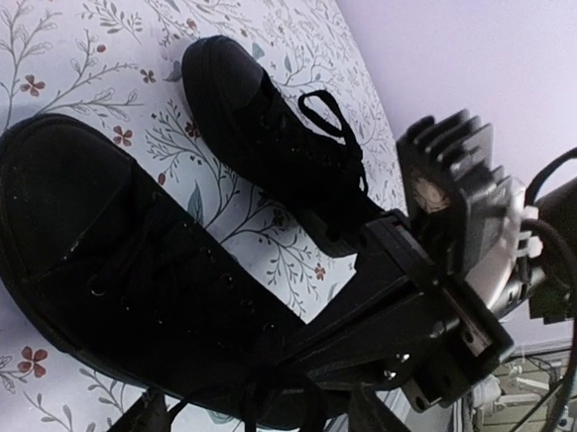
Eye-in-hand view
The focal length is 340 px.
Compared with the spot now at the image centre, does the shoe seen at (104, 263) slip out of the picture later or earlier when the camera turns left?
Later.
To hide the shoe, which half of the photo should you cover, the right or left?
Left.
